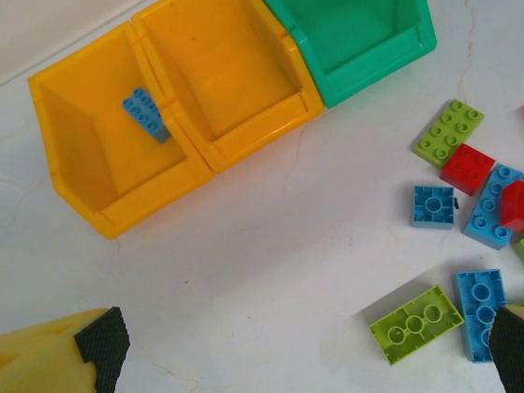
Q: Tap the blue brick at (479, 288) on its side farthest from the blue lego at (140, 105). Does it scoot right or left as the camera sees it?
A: left
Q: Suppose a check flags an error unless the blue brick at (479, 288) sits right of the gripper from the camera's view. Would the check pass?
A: yes
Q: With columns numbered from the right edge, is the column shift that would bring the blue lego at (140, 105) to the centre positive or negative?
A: negative
